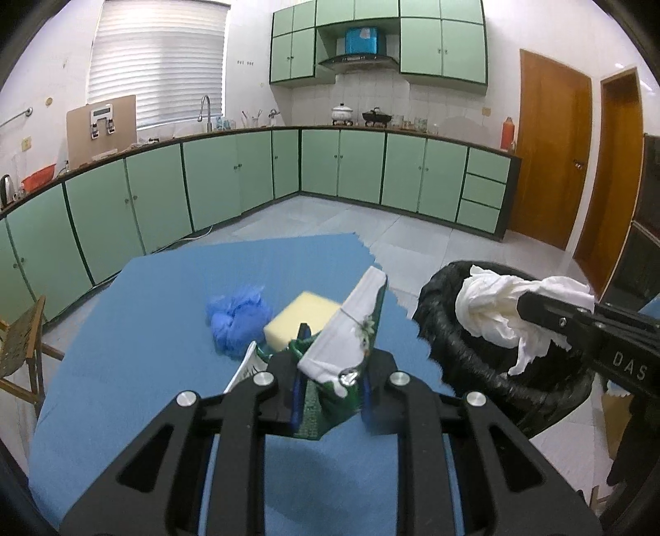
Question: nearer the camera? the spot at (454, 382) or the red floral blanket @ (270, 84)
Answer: no red floral blanket in this image

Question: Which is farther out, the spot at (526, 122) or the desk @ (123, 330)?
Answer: spot at (526, 122)

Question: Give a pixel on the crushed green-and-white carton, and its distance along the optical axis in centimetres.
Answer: (351, 330), 7.8 cm

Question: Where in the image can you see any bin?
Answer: (453, 354)

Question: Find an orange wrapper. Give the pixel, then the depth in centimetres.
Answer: not in view

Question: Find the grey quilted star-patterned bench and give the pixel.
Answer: not in frame

